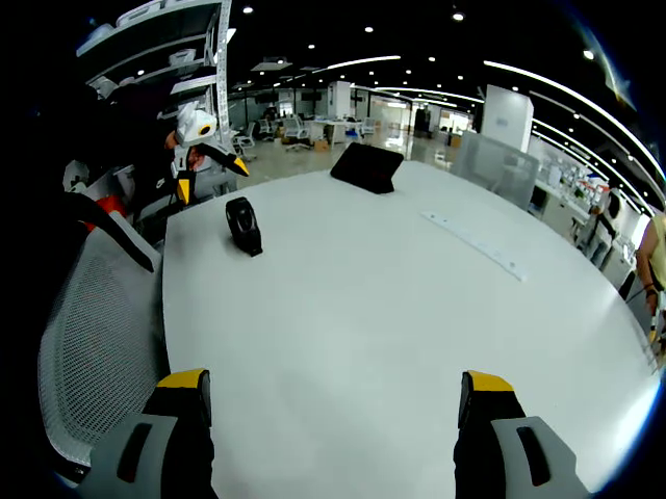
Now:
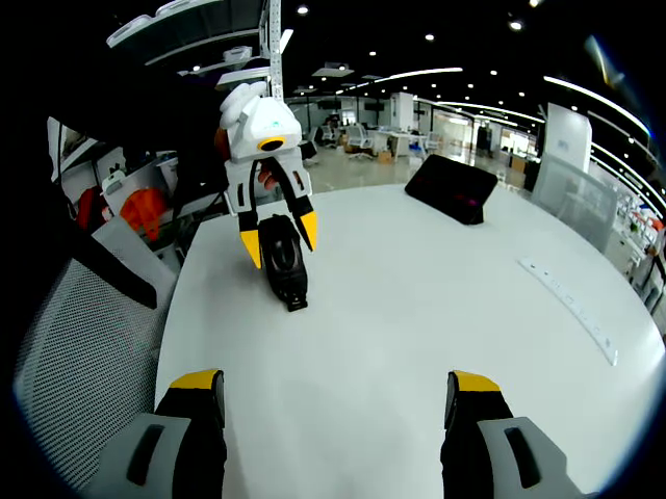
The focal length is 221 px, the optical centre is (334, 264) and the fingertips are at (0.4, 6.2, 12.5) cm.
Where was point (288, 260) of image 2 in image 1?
[248, 223]
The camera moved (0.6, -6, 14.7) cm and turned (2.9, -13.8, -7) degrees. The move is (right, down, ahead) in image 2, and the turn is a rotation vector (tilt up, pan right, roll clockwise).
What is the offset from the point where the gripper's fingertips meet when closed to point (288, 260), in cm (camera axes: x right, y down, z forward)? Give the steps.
In image 1: (248, 223)
Lens distortion: too large to triangulate
Depth ≈ 24.2 cm
Right of the camera = (x − centre x) × depth / focal length = (288 − 334) × 24.2 / 221 = -5.0 cm
Down from the camera = (y − centre y) × depth / focal length = (260 − 264) × 24.2 / 221 = -0.4 cm
Offset = (right, down, depth) − fingertips = (-5.0, -0.4, 24.2) − (0.4, 6.2, 12.5) = (-5.4, -6.6, 11.7) cm
Is that point where the fingertips would close? no
